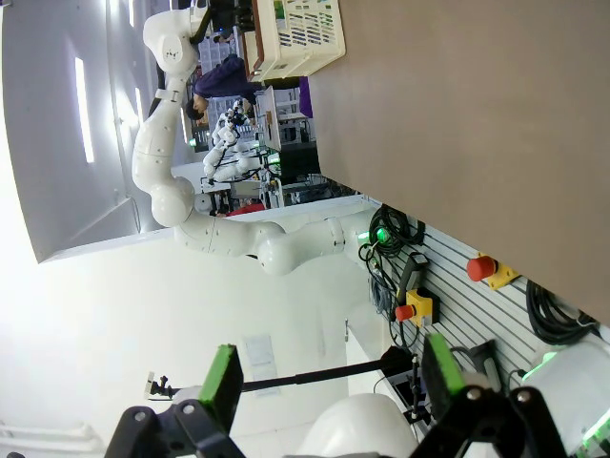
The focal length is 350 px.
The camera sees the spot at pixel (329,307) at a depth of 154.6 cm.
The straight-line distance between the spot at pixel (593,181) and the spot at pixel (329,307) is 135.7 cm.
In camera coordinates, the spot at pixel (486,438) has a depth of 8.5 cm.
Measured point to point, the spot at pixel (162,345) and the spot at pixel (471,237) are 145.5 cm apart.
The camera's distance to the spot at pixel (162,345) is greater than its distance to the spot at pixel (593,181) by 126.8 cm.
